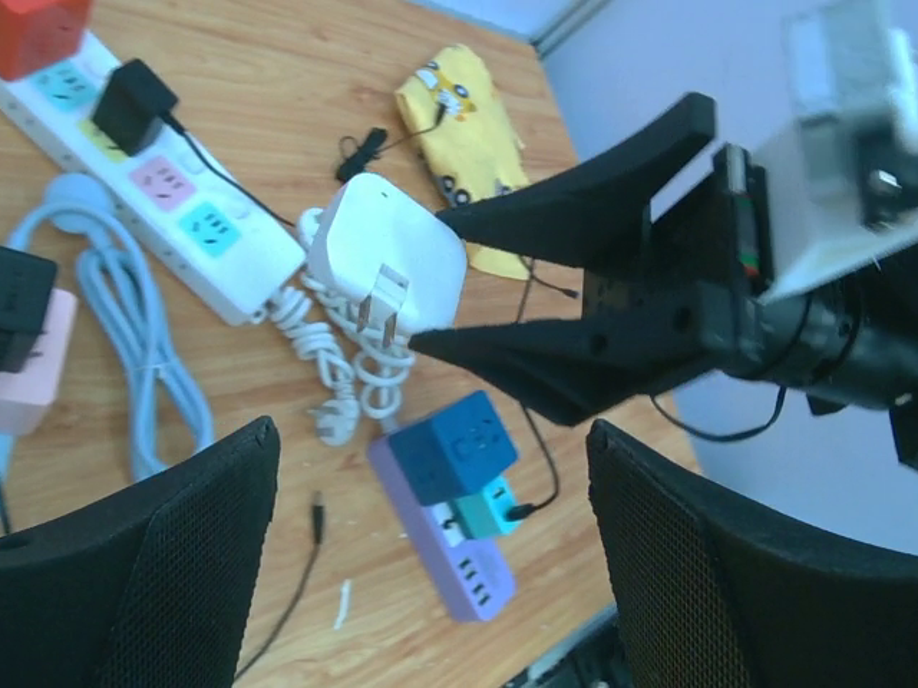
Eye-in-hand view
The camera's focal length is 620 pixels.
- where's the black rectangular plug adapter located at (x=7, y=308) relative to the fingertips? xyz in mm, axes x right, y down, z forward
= [-163, -35, 88]
